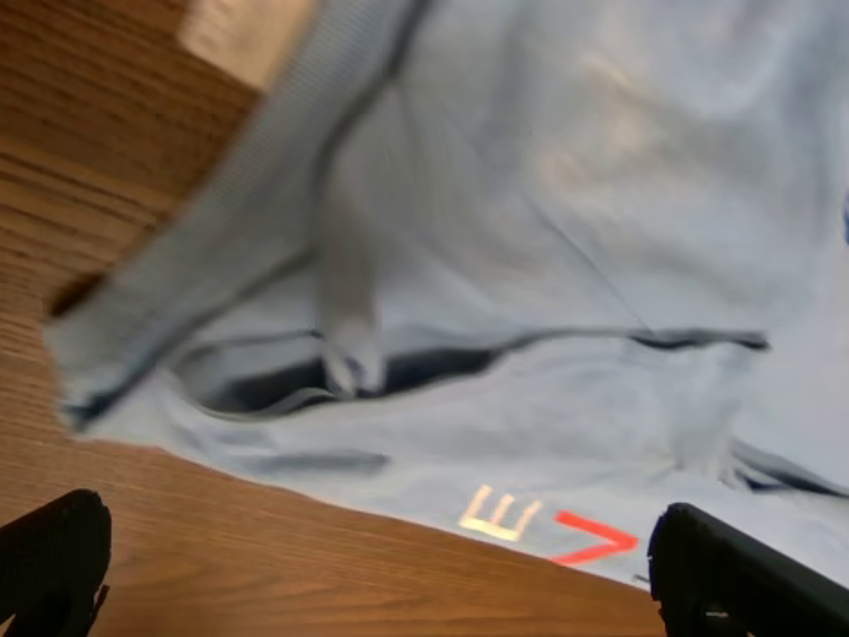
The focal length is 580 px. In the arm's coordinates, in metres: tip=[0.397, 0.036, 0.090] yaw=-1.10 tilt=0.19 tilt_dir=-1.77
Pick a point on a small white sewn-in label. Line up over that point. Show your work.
Small white sewn-in label: pixel (237, 34)
Where the gripper would land: (335, 260)
Offset right in the image ≈ -0.022 m
Offset up in the image ≈ 0.063 m
Image right, in the arm's axes = (cos(yaw), sin(yaw)) = (cos(-1.10), sin(-1.10)) = (0.454, -0.891)
Image up, in the arm's axes = (-sin(yaw), cos(yaw)) = (0.891, 0.454)
Move = offset right × image right + offset up × image up = -0.022 × (0.454, -0.891) + 0.063 × (0.891, 0.454) = (0.046, 0.048) m
Goal = tip + move = (0.397, 0.036) + (0.046, 0.048) = (0.443, 0.084) m
Distance to move = √(0.046² + 0.048²) = 0.066 m
Lined up already (within 0.02 m)? 0.066 ≥ 0.02, so no
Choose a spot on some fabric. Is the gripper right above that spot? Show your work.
Fabric: pixel (533, 303)
Where the gripper would land: (335, 260)
Offset right in the image ≈ 0.064 m
Offset up in the image ≈ -0.018 m
Image right, in the arm's axes = (cos(yaw), sin(yaw)) = (cos(-1.10), sin(-1.10)) = (0.454, -0.891)
Image up, in the arm's axes = (-sin(yaw), cos(yaw)) = (0.891, 0.454)
Move = offset right × image right + offset up × image up = 0.064 × (0.454, -0.891) + (-0.018) × (0.891, 0.454) = (0.013, -0.065) m
Goal = tip + move = (0.397, 0.036) + (0.013, -0.065) = (0.410, -0.029) m
Distance to move = √(0.013² + (-0.065)²) = 0.066 m
Lined up (within 0.02 m)? 0.066 ≥ 0.02, so no
